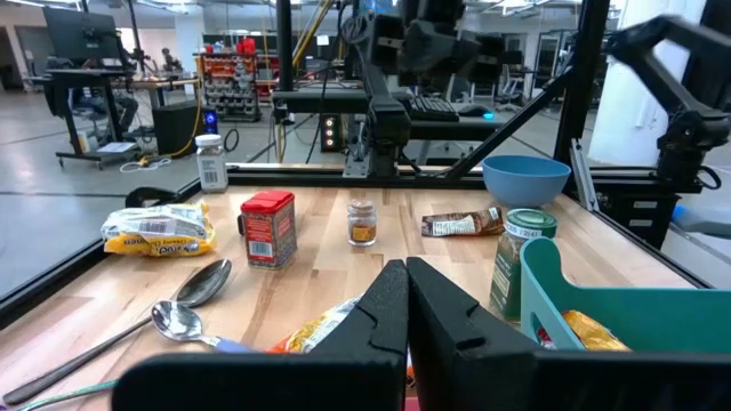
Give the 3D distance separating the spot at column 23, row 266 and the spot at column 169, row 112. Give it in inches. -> Around 105.7 inches.
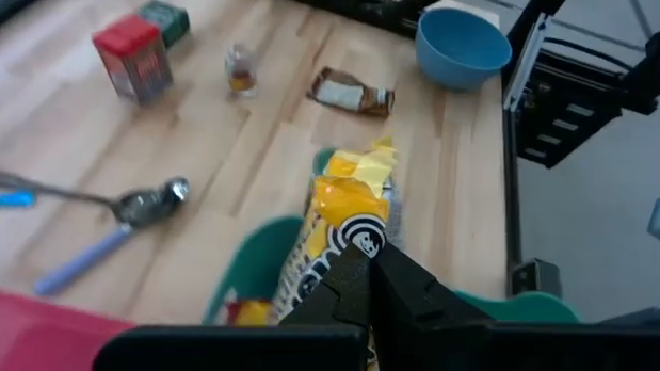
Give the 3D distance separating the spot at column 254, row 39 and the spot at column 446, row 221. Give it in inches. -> Around 15.8 inches.
